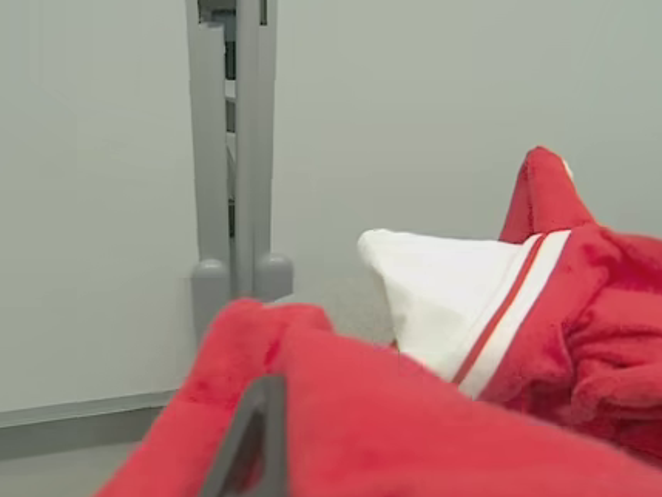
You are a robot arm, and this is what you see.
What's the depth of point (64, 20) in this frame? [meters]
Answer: 0.625 m
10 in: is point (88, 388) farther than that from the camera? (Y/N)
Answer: Y
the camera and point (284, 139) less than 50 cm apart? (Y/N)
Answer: N
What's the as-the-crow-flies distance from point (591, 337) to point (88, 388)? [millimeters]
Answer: 611 mm
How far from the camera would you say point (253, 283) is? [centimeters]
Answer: 76.0 cm
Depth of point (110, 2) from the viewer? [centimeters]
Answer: 63.2 cm
